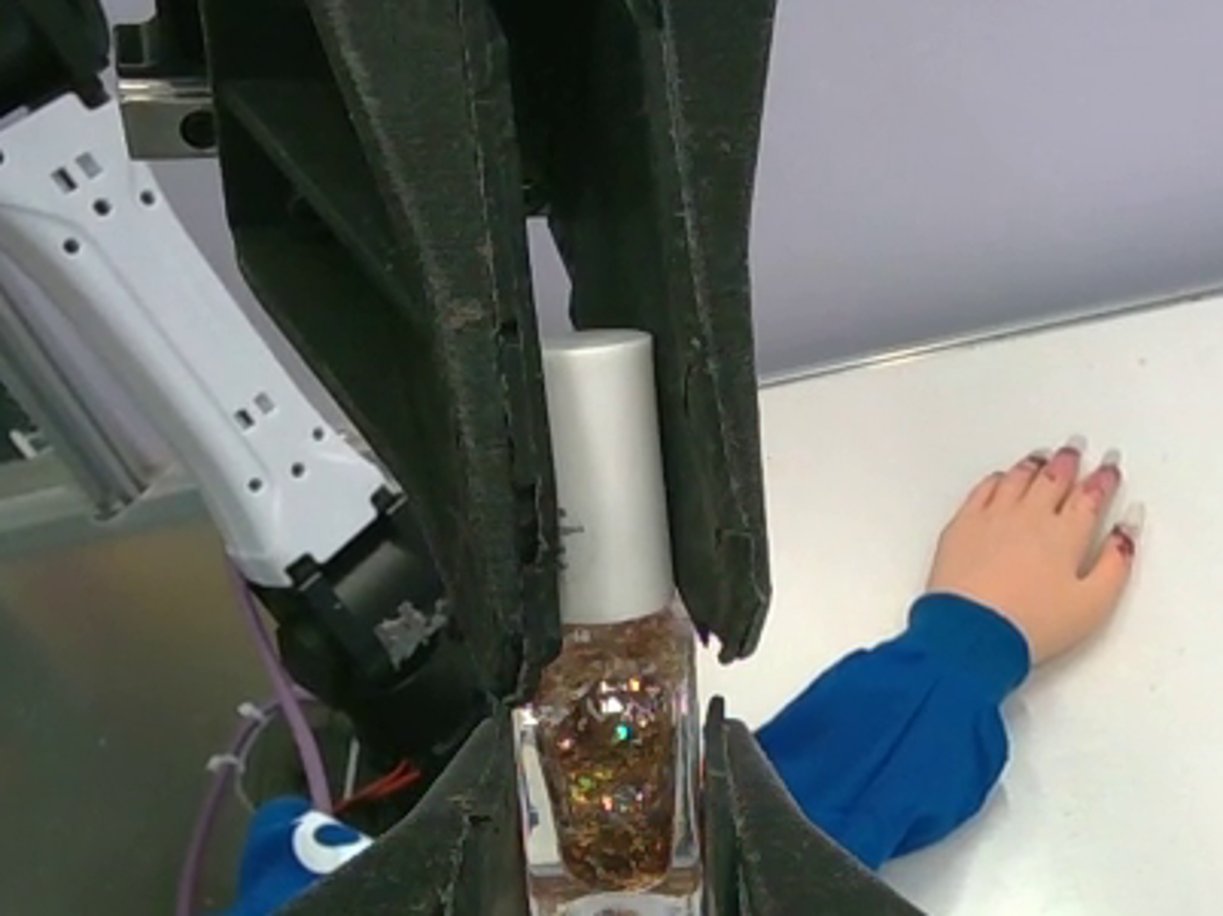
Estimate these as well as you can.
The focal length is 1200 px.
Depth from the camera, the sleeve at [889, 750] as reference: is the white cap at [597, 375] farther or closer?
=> Closer
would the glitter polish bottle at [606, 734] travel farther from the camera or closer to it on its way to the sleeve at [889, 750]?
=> Farther
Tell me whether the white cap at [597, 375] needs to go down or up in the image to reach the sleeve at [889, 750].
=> Down
